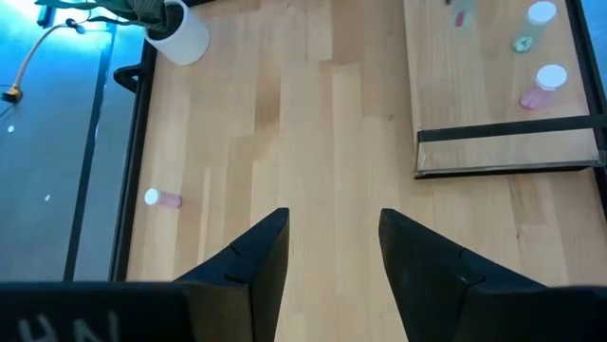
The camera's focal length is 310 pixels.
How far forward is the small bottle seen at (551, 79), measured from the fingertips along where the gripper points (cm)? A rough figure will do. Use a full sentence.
The approach-axis offset between the TCP and the small bottle seen at (551, 79) is 24cm.
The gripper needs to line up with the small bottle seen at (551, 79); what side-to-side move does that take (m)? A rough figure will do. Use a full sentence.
Measured sideways from the fingers, the position of the small bottle seen at (551, 79) is 0.25m to the right.
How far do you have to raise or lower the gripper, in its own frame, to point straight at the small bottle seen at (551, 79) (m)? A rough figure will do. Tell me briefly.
Shift 0.04m up.
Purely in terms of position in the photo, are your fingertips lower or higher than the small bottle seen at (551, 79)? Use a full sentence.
The fingertips are lower in the photo.
